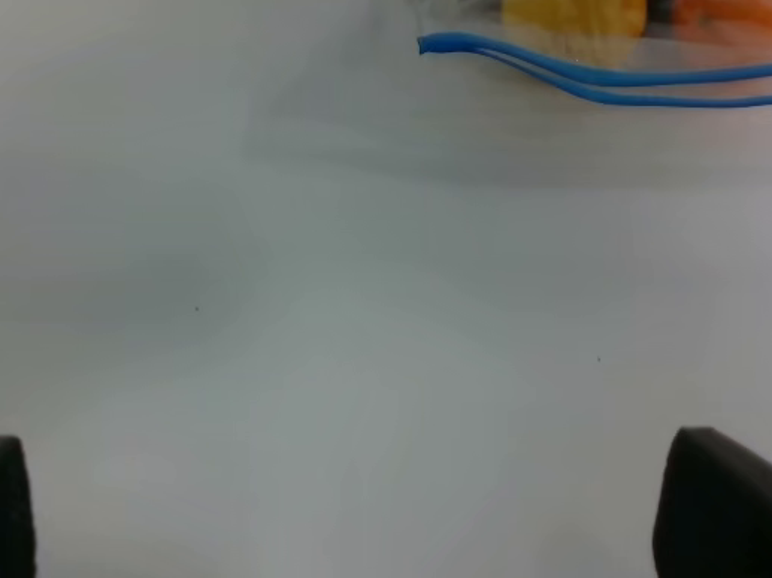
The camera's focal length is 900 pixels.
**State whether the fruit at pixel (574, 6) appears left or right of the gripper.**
right

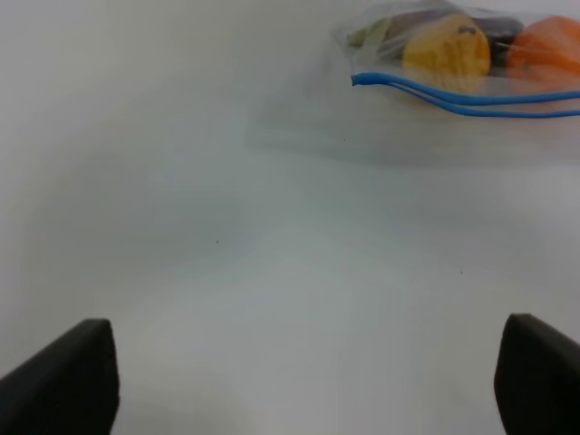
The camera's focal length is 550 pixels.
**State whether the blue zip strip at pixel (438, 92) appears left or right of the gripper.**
right

